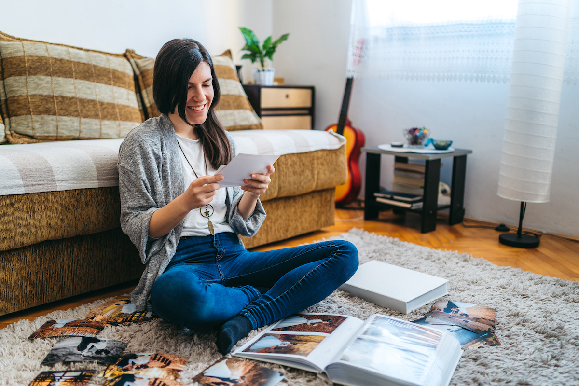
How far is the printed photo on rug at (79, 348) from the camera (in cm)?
104.8
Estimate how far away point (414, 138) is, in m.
2.363
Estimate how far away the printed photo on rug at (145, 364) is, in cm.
99.1
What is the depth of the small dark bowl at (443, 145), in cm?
228.5
